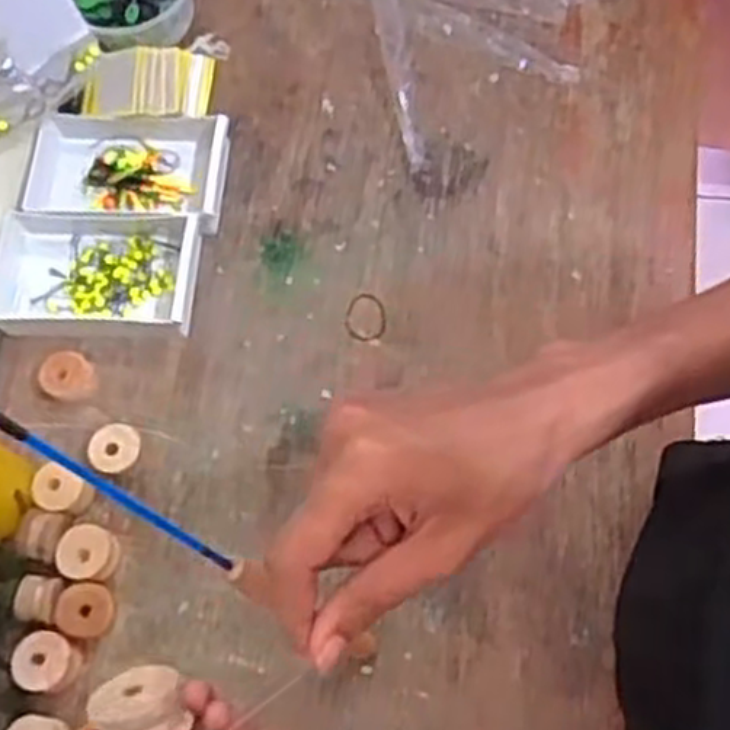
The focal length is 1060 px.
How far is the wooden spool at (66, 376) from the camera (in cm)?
74.0
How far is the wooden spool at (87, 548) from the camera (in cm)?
68.7
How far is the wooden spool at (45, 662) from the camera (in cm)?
65.9
